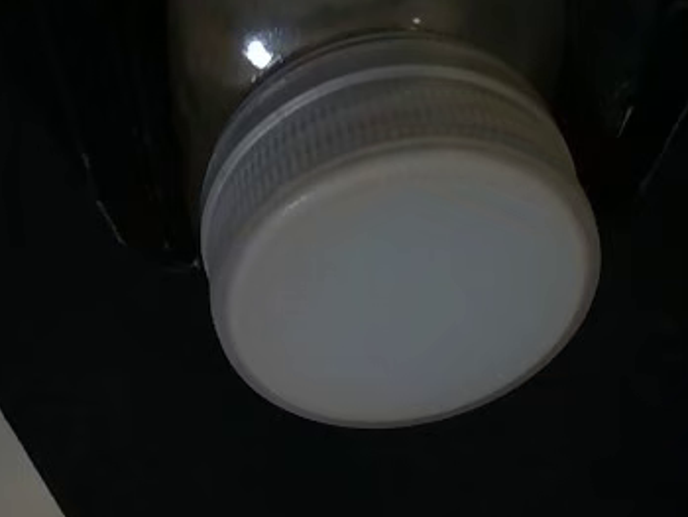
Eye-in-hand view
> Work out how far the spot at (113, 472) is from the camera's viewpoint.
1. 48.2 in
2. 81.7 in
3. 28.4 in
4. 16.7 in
3
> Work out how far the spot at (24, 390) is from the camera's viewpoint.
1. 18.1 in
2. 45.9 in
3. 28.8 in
3
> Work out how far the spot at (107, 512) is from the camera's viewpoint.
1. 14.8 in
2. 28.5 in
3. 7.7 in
2
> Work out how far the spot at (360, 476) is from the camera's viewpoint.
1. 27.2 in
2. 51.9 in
1
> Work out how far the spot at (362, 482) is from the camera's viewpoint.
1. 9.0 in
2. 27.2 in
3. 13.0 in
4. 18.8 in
2
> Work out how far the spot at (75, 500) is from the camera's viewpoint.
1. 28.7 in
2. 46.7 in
1
